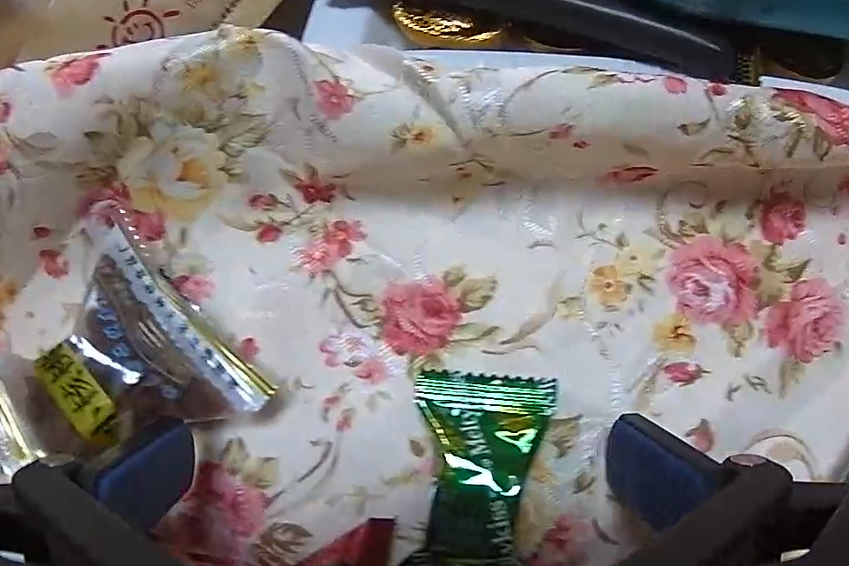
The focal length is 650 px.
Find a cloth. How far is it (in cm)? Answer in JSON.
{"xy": [739, 265], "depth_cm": 16.5}
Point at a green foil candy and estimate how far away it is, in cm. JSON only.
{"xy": [487, 422], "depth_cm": 14.9}
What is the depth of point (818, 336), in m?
0.152
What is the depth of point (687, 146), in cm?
14.7
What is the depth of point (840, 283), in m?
0.157
